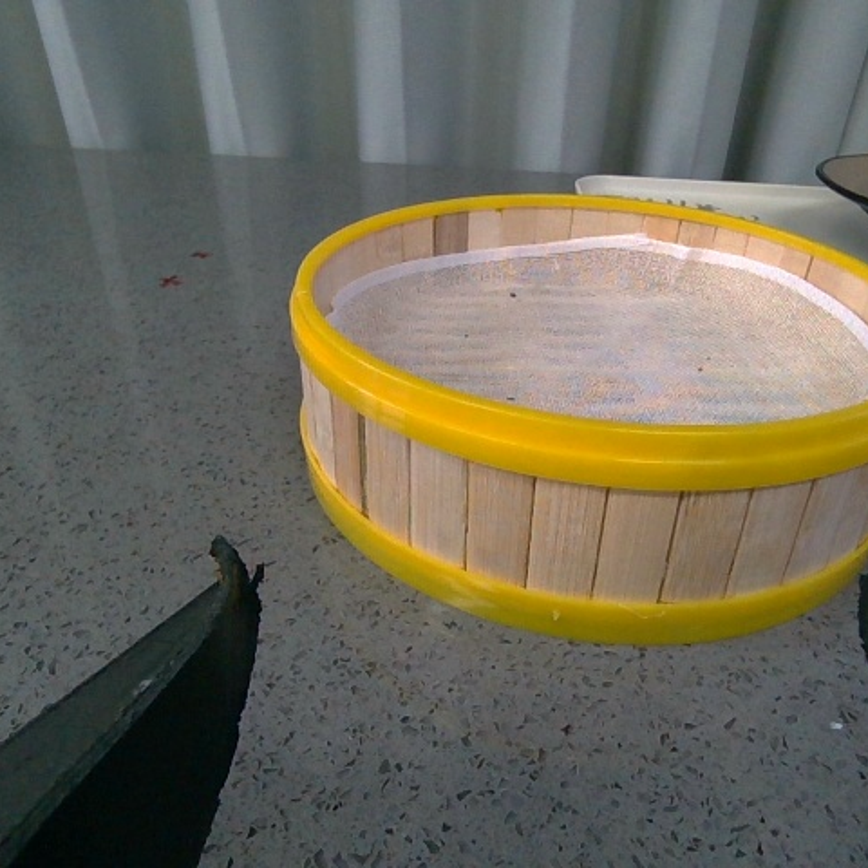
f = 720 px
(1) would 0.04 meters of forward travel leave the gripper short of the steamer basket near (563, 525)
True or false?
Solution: true
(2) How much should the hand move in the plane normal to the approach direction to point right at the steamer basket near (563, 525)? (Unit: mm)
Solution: right: 10, down: 38
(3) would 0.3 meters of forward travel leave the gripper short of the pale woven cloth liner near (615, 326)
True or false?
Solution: false
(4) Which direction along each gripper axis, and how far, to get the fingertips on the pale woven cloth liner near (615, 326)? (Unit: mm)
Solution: right: 47, down: 43, forward: 220
